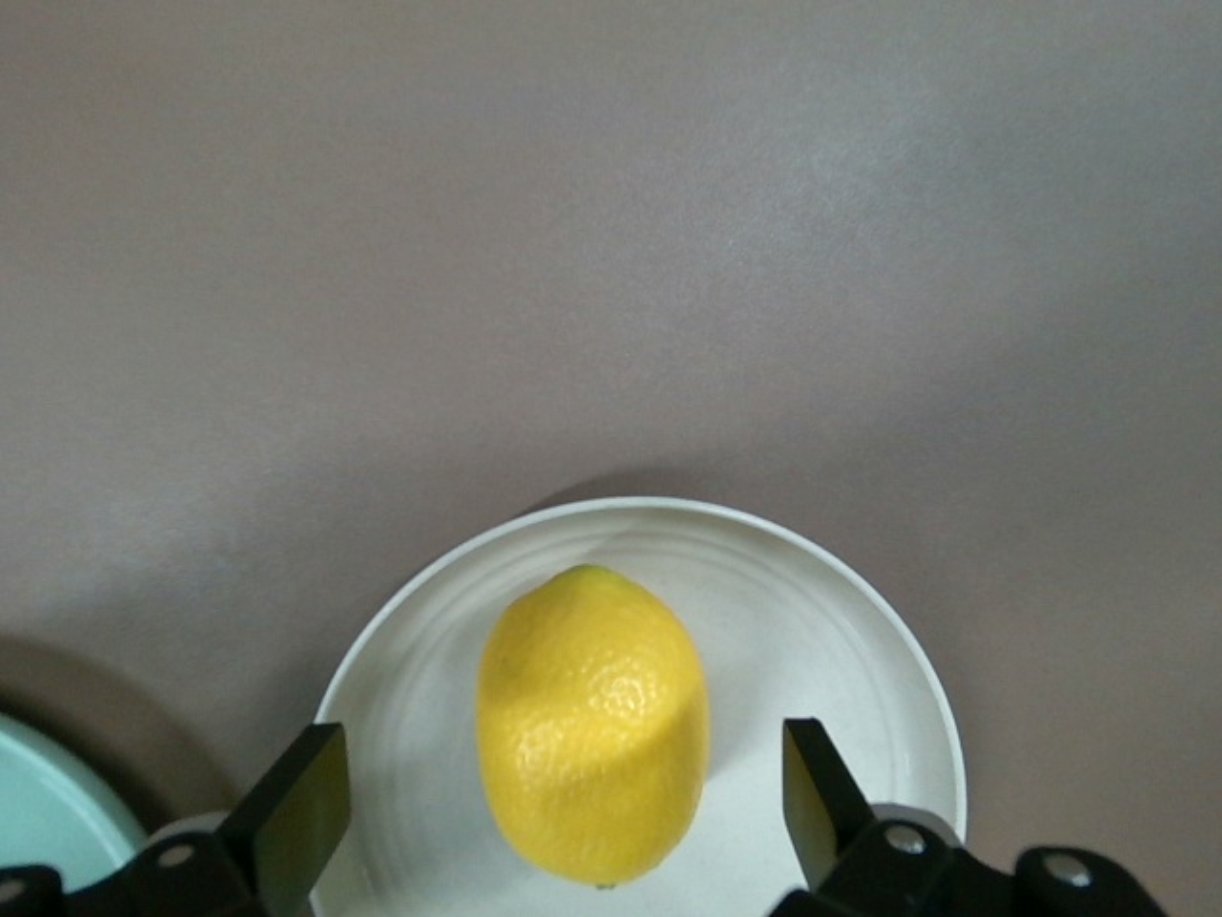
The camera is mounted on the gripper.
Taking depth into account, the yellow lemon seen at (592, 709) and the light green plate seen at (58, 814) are 181 mm apart.
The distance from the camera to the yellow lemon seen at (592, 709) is 177 mm.
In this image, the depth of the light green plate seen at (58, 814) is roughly 227 mm.
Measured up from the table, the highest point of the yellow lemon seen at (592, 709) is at 65 mm.
